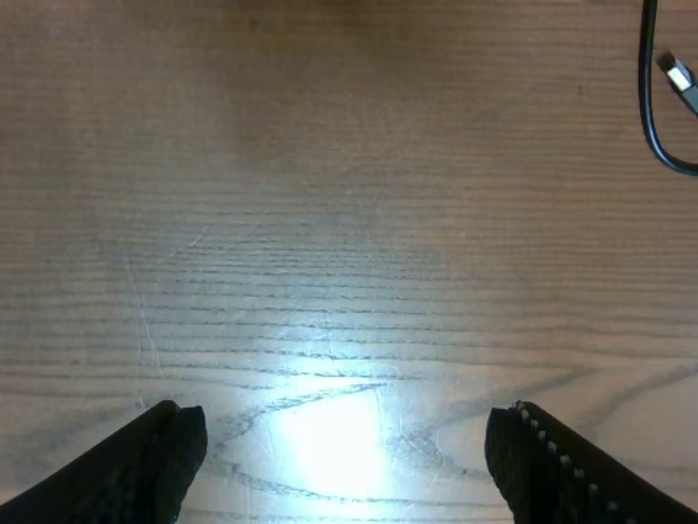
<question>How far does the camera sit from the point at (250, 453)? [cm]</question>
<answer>24.3</answer>
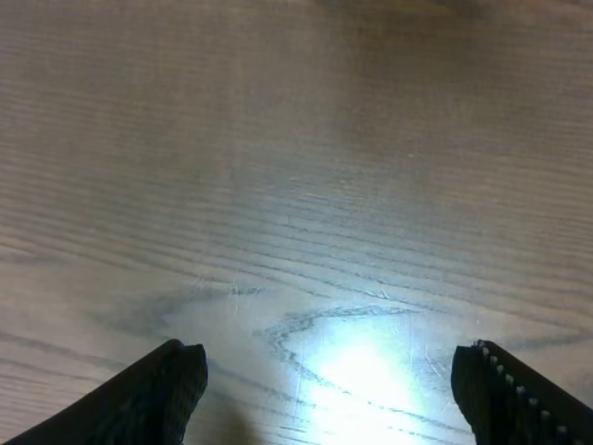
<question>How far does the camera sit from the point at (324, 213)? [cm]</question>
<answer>25.4</answer>
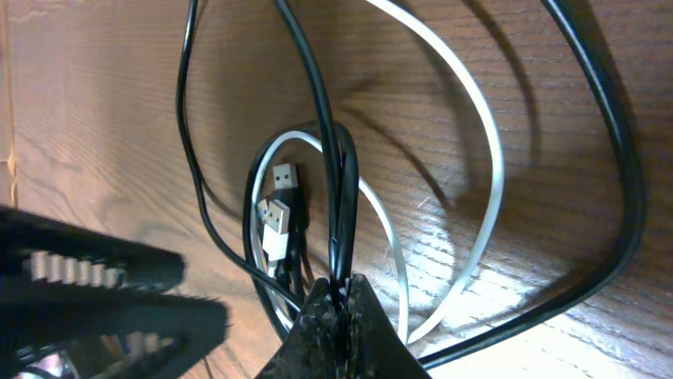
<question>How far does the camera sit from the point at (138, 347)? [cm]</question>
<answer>9.9</answer>
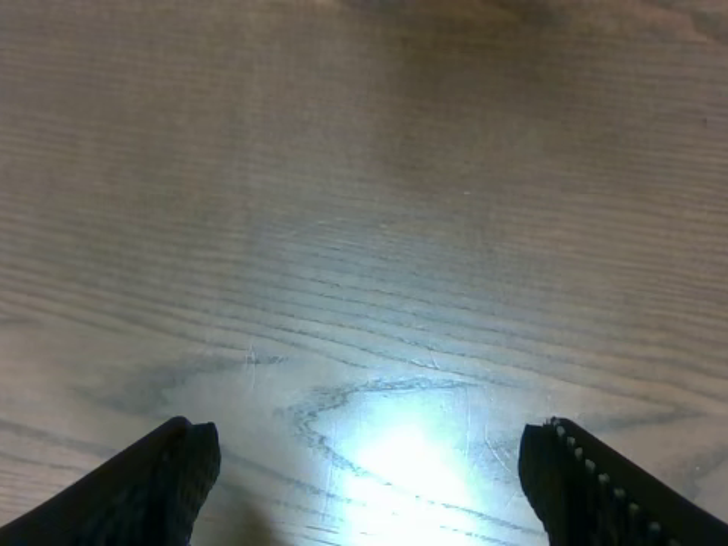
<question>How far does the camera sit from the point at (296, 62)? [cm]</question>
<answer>24.3</answer>
